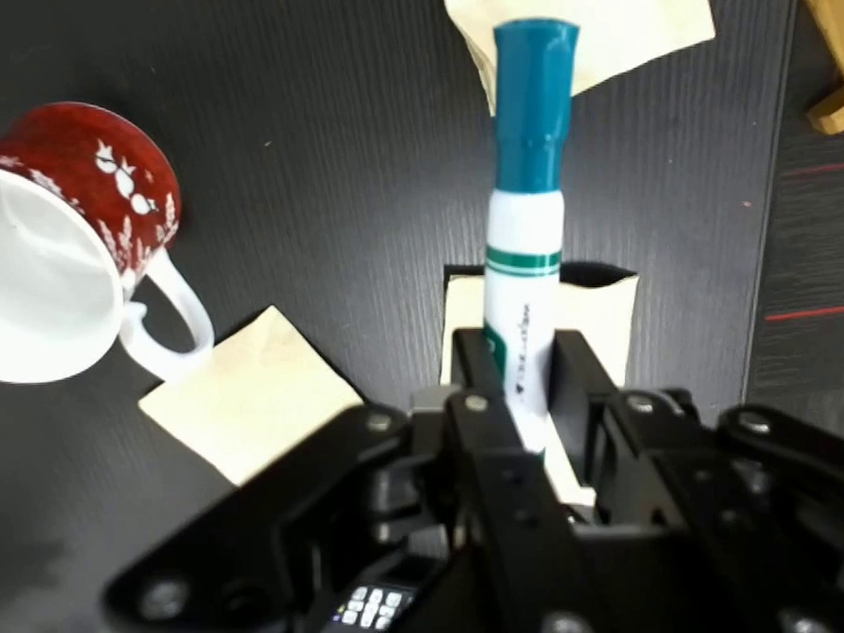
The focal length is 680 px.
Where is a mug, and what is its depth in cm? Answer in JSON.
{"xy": [16, 235], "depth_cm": 32.2}
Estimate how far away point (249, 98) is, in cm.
31.9
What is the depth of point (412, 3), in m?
0.300
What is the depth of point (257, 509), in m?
0.098
